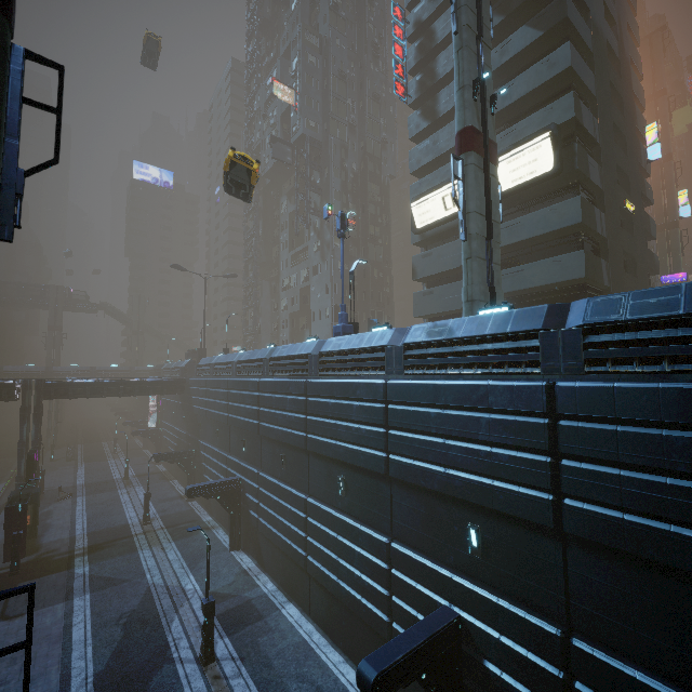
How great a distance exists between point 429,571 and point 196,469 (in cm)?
2889

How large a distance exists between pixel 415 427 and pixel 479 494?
2.89m

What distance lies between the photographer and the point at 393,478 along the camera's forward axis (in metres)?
13.2

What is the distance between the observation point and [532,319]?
9844mm

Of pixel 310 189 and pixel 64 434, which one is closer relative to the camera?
pixel 310 189

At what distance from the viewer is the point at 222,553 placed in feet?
78.2

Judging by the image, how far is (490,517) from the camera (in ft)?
33.0

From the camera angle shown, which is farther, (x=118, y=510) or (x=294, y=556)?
(x=118, y=510)

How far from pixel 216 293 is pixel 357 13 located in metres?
55.1

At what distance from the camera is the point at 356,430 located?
1470 cm

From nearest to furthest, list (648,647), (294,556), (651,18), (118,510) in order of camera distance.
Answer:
(648,647) < (294,556) < (118,510) < (651,18)

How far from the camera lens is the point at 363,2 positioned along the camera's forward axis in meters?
49.1

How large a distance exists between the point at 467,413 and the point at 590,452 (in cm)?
326

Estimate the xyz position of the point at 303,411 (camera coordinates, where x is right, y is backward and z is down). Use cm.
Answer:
(-225, -1822, 344)

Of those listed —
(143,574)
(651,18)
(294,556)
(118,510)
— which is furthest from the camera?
(651,18)

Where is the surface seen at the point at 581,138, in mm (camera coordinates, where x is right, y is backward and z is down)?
(14104, -20750, -12418)

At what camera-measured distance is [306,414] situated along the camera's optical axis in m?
18.4

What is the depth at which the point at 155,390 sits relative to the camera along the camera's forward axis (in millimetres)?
37031

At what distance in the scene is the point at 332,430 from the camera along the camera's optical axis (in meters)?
16.1

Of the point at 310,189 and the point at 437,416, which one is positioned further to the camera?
the point at 310,189

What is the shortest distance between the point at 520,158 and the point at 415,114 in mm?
12029

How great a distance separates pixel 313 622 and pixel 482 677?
10053 mm

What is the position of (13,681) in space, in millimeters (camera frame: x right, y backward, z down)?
(-13401, -13945, 13531)
